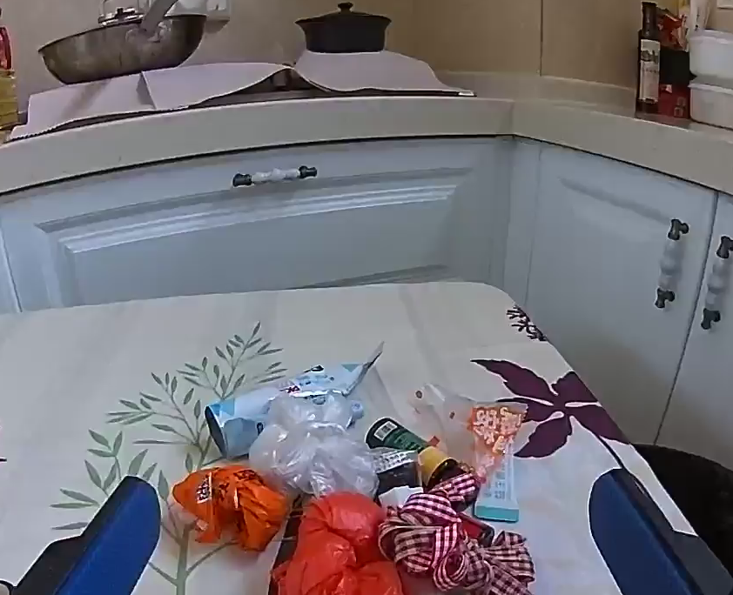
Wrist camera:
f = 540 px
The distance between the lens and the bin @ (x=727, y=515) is 475 millimeters.
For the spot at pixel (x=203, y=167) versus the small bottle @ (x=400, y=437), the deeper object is the spot at pixel (x=203, y=167).
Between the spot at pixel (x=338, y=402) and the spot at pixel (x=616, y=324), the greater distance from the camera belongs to the spot at pixel (x=616, y=324).
